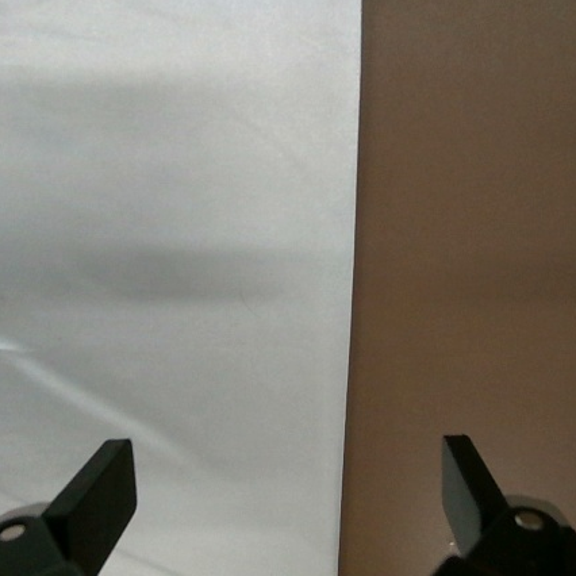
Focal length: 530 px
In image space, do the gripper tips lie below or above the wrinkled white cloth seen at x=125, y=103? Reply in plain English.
In the 2D image, the gripper tips are below the wrinkled white cloth seen at x=125, y=103.
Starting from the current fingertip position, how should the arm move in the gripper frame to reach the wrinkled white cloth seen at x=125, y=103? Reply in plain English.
Estimate: 3.9 inches to the left, 5.0 inches up and 5.6 inches forward.
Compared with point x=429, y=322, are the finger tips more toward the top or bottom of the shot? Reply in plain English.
The finger tips are closer to the bottom edge than point x=429, y=322.
